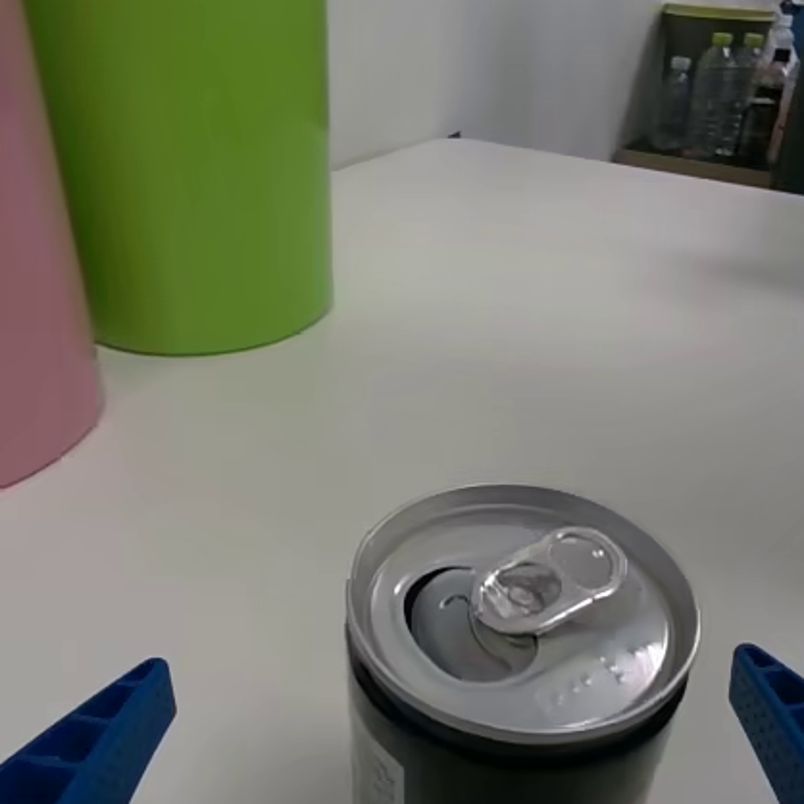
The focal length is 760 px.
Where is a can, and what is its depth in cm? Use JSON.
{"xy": [518, 745], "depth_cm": 9.5}
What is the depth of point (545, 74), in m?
1.040
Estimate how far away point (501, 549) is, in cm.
12.3
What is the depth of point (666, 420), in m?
0.362
